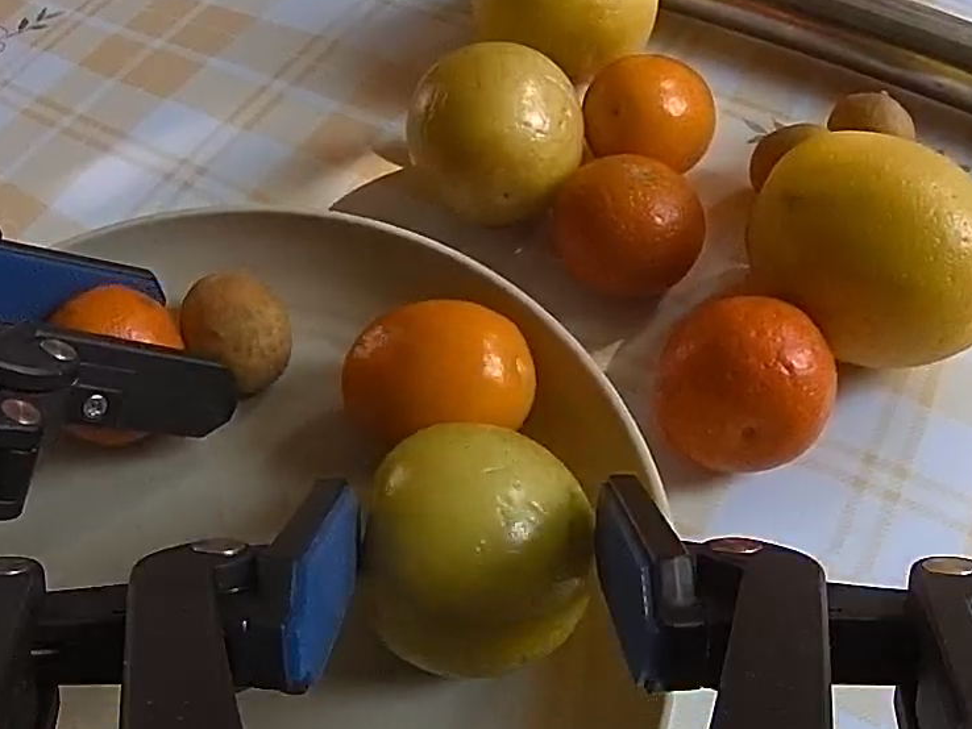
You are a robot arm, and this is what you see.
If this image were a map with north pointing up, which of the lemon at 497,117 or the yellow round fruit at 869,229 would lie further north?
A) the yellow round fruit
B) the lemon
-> B) the lemon
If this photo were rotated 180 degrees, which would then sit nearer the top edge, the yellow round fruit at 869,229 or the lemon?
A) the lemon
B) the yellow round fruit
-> B) the yellow round fruit
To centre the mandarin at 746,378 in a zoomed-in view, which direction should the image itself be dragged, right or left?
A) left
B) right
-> A) left
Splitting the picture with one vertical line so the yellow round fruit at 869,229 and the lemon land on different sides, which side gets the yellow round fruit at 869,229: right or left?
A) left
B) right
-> B) right
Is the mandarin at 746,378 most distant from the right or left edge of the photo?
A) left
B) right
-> A) left
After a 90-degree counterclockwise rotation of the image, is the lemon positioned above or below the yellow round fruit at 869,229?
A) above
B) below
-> B) below
